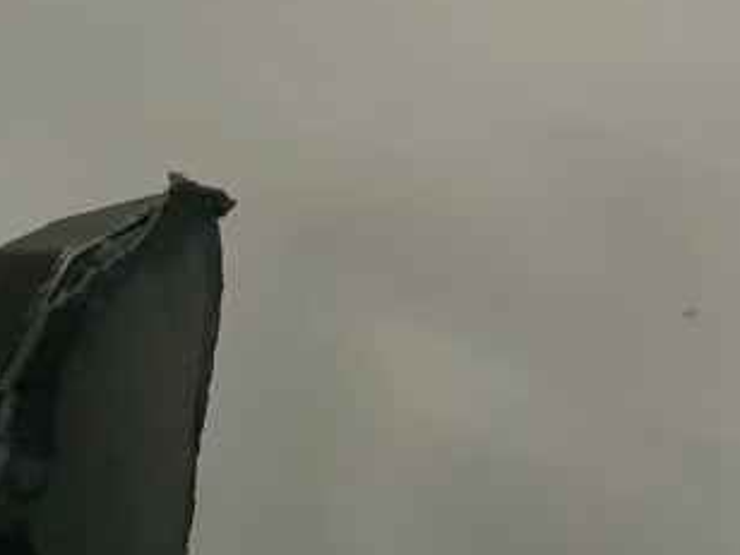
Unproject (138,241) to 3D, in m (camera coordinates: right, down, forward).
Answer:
(-0.018, -0.003, 0.078)

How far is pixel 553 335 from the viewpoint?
0.121 metres

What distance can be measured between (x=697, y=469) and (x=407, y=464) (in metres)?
0.034

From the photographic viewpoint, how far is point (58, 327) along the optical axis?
6.6cm

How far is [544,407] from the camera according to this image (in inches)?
4.58

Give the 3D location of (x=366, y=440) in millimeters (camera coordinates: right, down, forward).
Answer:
(0, 20, 116)

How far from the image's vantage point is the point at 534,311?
123mm

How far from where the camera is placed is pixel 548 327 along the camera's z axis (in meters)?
0.122

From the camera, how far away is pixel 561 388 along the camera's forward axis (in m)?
0.117

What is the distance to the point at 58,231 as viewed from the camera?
3.18 inches

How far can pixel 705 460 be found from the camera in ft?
0.333

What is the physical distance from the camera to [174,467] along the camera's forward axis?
8.3 centimetres

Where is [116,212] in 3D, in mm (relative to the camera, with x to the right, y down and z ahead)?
(-22, -6, 86)
